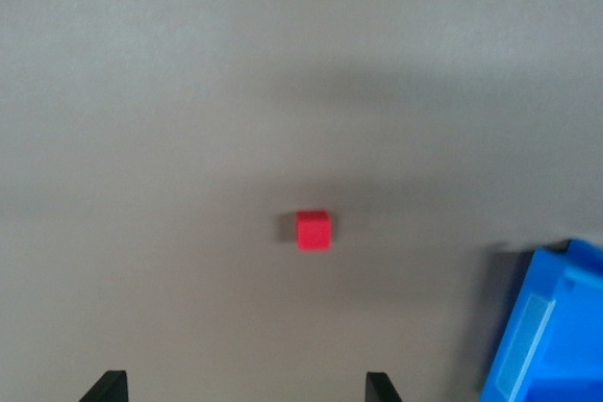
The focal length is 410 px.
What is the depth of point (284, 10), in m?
0.372
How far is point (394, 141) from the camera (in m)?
0.430
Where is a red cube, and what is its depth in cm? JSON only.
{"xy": [312, 224], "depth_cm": 43.0}
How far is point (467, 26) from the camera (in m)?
0.385
